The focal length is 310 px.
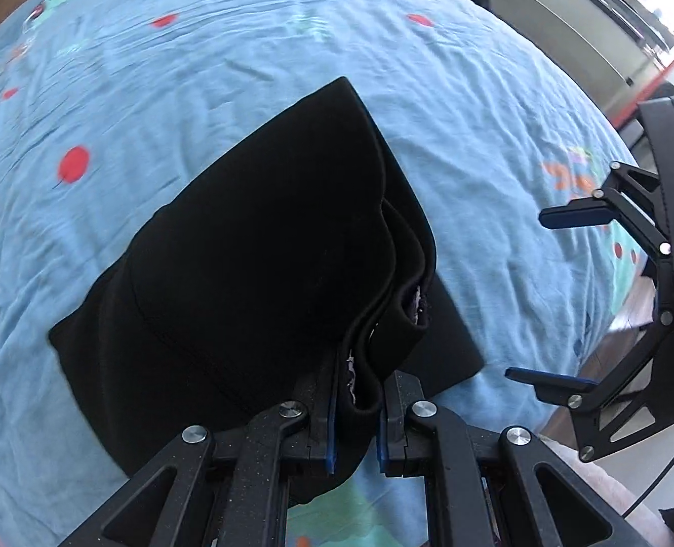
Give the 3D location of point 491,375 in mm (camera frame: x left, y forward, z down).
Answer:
(-141, 251, 95)

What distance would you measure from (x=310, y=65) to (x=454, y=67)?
0.211 metres

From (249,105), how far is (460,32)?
0.429 metres

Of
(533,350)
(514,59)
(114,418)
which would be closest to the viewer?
(114,418)

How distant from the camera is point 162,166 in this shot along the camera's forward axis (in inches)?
9.75

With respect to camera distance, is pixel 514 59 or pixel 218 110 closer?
pixel 218 110

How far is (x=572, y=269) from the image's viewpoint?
11.19 inches

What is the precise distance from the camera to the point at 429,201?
283 millimetres

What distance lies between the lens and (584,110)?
1.268ft

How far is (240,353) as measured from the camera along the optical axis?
17.2 cm

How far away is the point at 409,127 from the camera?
29.8 cm

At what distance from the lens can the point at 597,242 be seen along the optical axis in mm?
298

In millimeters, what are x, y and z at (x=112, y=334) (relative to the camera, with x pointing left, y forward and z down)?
(167, 183, 45)

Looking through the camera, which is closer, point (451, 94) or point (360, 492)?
point (360, 492)

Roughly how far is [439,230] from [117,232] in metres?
0.297

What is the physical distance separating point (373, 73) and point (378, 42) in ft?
0.308

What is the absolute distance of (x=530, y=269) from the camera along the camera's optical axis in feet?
0.916

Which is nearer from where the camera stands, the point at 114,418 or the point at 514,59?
the point at 114,418

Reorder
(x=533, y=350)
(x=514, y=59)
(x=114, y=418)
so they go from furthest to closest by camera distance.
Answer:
1. (x=514, y=59)
2. (x=533, y=350)
3. (x=114, y=418)

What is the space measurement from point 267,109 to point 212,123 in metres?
0.057

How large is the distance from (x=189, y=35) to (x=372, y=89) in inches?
11.69

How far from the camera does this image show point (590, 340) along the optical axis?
10.82 inches

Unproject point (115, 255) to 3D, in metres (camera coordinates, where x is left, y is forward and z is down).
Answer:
(0.193, 0.220, -0.015)
